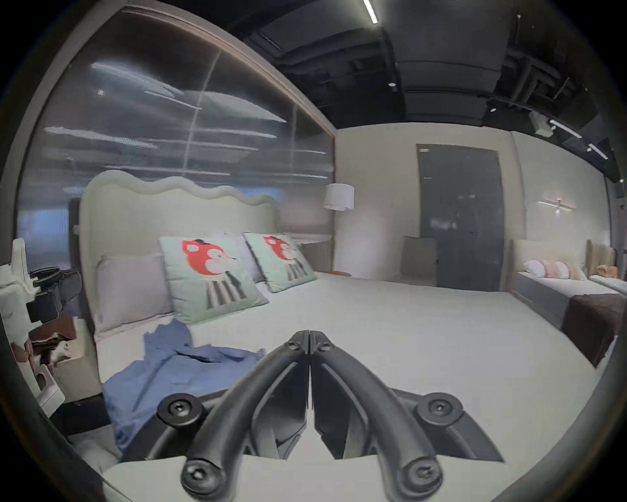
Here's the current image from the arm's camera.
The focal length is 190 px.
The spot at <356, 290> vs the spot at <466, 211>: is the first one nearer the camera? (Y/N)

Y.

Please compute the straight-line distance between the spot at <400, 232> and the spot at <466, 211>.

44.0 inches.

the spot at <181, 180> vs the spot at <400, 232>, which is further away

The spot at <400, 232>.

What is the distance between the spot at <292, 269> and the spot at <179, 126>, measured point to point?

47.9 inches.

From the viewpoint of this shot, is the spot at <292, 269> under 80 inches away? (Y/N)

Y.

What's the distance from my viewpoint to the spot at <265, 247>?

42.9 inches.

Is distance camera to the spot at <179, 126> smaller than 80 inches? (Y/N)

Y.

What's the distance between the spot at <265, 247> and the spot at <181, 180>?

27.1 inches.

